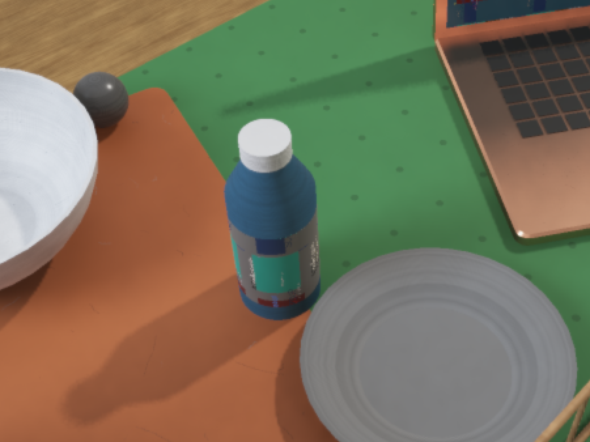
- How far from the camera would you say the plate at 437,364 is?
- 60.4 centimetres
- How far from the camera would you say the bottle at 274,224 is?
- 56.2 centimetres
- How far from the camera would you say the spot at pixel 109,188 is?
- 72.1 centimetres
